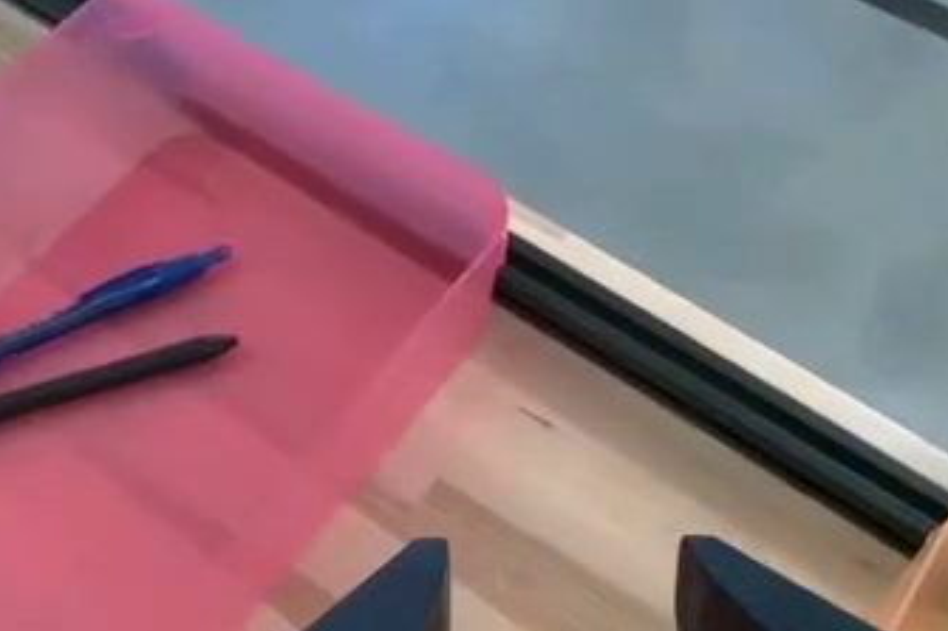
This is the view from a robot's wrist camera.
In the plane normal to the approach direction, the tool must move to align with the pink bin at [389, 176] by 4.6cm to the left and 2.0cm up.
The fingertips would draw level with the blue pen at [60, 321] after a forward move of 24.1cm.
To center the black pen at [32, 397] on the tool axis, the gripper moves 17.6cm to the left and 5.4cm down.
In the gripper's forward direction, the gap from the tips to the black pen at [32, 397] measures 21.9cm.
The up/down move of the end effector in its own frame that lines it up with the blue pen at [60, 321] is 3.2cm down.
